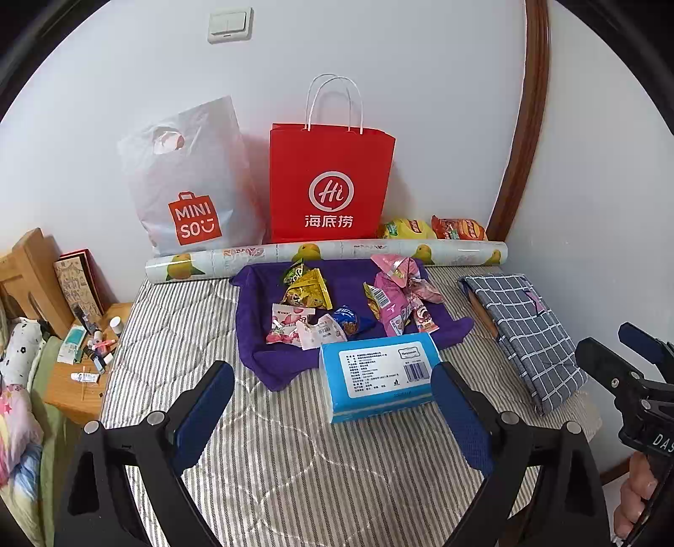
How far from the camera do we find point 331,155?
1.345 ft

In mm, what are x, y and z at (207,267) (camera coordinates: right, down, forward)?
(-236, -46, 443)

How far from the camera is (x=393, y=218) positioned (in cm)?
66.4

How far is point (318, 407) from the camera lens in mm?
316

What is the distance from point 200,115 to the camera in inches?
10.82

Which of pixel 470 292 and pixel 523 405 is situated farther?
pixel 470 292

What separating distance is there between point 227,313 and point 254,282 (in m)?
0.07

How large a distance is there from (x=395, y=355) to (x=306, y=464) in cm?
17.6

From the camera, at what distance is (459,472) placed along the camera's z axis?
0.25 meters

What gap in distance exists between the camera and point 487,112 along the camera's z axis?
477 mm

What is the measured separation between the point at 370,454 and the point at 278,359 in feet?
0.56

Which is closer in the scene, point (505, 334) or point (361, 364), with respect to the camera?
point (361, 364)

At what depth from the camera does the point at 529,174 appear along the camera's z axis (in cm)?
55.8

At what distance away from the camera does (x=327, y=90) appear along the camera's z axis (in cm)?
41.7

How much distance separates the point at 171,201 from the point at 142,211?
2.97 inches

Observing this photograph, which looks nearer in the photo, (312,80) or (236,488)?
(236,488)

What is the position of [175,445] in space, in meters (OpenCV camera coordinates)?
(-0.047, 0.046, 0.057)

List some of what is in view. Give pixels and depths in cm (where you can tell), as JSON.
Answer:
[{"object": "purple cloth", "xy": [260, 337], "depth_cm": 36.0}, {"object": "blue tissue pack", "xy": [379, 379], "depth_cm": 29.0}, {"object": "striped mattress", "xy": [273, 463], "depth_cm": 25.0}, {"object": "white plastic bag", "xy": [189, 185], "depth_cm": 36.0}, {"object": "cluttered wooden bedside table", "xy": [75, 387]}, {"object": "patterned roll", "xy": [328, 255], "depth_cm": 49.0}]
